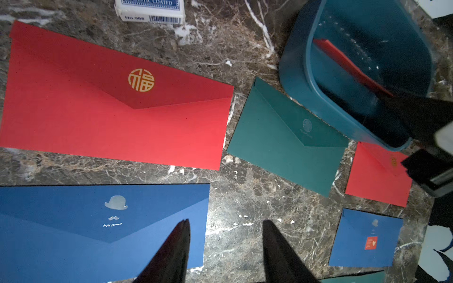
Trimming the picture from its left side, which would disappear sooner: the green envelope @ [287, 142] or the red envelope @ [93, 101]? The red envelope.
Would a small leftward shift of the gripper, as seen by the wrist camera, take it toward or away from the green envelope @ [287, 142]? Away from.
Suppose the green envelope @ [287, 142] and the red envelope @ [93, 101] were aligned directly in front of the lens, one behind the other. Which would hide the other, the green envelope @ [287, 142] or the red envelope @ [93, 101]? The red envelope.
Were the navy blue paper envelope @ [365, 242] exchanged with an item placed at the very middle of the picture, in which direction, right or left, would the item be carried? Right.
Suppose the robot wants the navy blue paper envelope @ [365, 242] dead centre in its view. Should it rotate the camera right or left? Right.
If the red envelope @ [93, 101] were removed, would the number of items to the right of the gripper, from the camera's view, go down? No.
